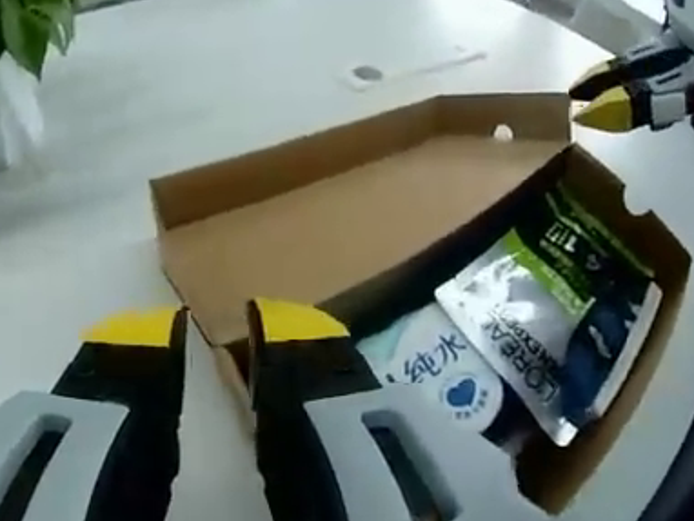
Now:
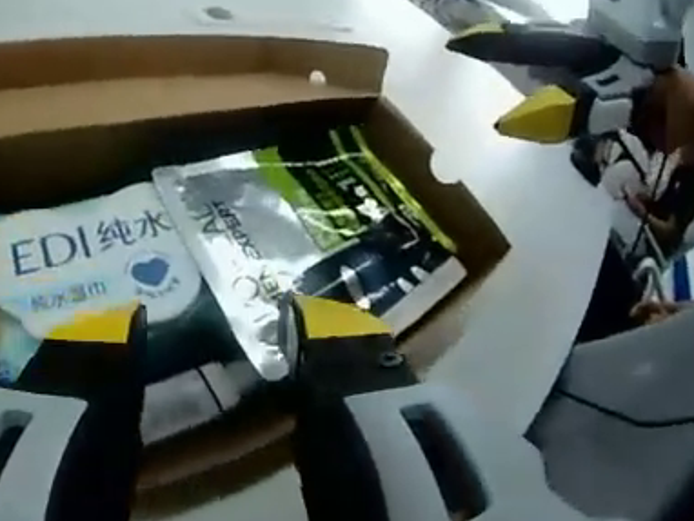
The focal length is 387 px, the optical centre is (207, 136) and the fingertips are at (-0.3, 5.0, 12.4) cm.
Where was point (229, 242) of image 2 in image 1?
[514, 341]
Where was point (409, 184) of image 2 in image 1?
[611, 225]
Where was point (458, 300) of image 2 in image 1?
[665, 324]
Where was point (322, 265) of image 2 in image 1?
[577, 333]
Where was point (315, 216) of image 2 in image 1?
[561, 288]
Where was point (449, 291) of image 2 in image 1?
[654, 316]
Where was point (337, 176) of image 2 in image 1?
[563, 240]
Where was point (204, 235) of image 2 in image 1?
[494, 342]
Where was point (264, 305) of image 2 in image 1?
[549, 386]
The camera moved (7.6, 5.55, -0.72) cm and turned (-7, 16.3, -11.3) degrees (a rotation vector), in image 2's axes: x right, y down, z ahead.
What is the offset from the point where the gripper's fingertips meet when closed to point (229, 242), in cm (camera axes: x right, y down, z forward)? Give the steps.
Same point in image 1: (514, 341)
Lens distortion: too large to triangulate
Estimated depth: about 17.4 cm
Right of the camera: about 1.1 cm
Down from the camera: about 4.9 cm
From the fingertips = (right, down, depth) - fingertips = (1.1, 4.9, 17.4) - (-0.3, 5.0, 12.4) = (1.4, -0.1, 5.0) cm
If I closed now, would that point be between the fingertips? no
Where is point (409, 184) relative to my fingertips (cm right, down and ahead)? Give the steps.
Same point in image 1: (611, 225)
Lens distortion: too large to triangulate
Estimated depth: about 24.7 cm
Right of the camera: about 14.4 cm
Down from the camera: about 3.4 cm
From the fingertips = (right, down, depth) - fingertips = (14.4, 3.4, 24.7) - (-0.3, 5.0, 12.4) = (14.7, -1.6, 12.3) cm
If I closed now, would that point be between the fingertips? no
